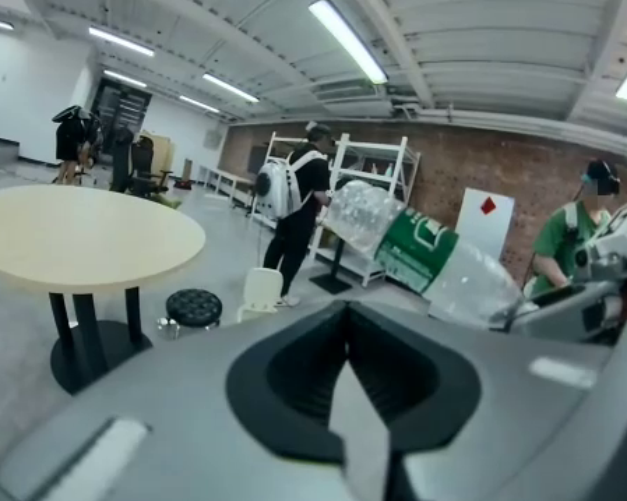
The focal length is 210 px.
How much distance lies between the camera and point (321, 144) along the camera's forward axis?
1.552 m

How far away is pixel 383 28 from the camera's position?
109.2 centimetres

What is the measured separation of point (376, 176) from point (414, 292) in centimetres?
165.8

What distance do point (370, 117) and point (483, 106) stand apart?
1.759 meters

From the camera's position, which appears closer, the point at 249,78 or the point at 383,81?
the point at 383,81

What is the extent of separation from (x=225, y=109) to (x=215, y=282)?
16.894 ft

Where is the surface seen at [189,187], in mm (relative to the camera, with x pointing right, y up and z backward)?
(-3513, 1601, -5358)

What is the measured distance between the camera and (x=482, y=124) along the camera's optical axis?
173.3cm

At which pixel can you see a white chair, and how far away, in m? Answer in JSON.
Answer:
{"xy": [260, 289], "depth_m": 1.044}

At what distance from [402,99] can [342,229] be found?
3033 millimetres

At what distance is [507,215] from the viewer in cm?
148.9

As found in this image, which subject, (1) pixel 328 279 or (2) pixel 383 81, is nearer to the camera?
(2) pixel 383 81

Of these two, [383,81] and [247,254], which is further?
[247,254]

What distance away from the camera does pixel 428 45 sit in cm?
124.9

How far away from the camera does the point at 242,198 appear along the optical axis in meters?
5.357

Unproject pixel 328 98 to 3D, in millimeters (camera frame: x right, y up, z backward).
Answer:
(192, 2365, -2733)

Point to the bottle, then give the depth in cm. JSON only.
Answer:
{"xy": [418, 247], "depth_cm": 15.8}

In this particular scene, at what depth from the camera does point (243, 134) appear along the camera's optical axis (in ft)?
16.777

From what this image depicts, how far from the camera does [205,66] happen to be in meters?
2.889
